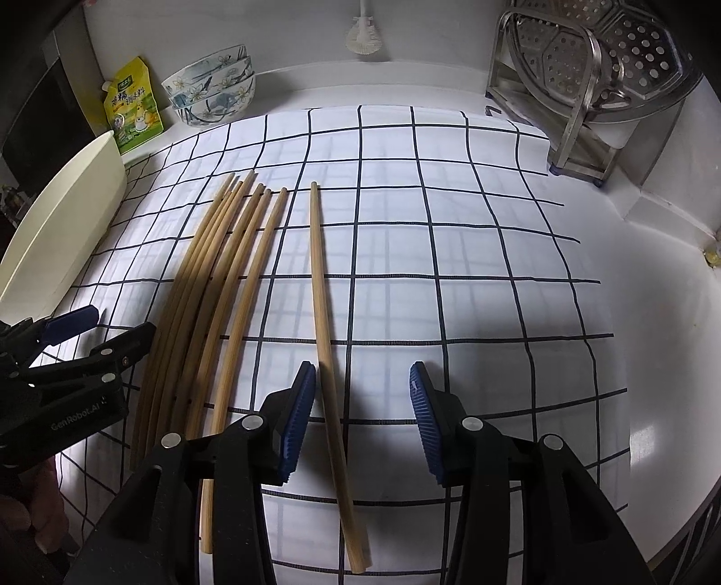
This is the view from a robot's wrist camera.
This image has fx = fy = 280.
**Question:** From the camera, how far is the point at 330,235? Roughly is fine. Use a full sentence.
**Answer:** The camera depth at the point at 330,235 is 168 millimetres.

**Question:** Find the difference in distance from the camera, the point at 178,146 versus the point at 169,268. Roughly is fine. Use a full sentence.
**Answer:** The distance from the camera to the point at 178,146 minus the distance to the point at 169,268 comes out to 70 millimetres.

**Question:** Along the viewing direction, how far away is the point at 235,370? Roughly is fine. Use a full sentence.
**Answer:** The range from the camera to the point at 235,370 is 131 millimetres.

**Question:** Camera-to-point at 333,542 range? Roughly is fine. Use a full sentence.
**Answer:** Measured from the camera, the point at 333,542 is 91 millimetres away.

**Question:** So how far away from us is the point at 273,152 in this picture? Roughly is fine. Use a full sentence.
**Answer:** From where the picture was taken, the point at 273,152 is about 218 millimetres away.

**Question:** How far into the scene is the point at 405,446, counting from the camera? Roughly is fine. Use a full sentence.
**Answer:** Seen from the camera, the point at 405,446 lies at a depth of 112 millimetres.

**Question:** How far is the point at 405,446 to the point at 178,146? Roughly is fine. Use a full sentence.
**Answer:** Taking depth into account, the point at 405,446 and the point at 178,146 are 370 millimetres apart.

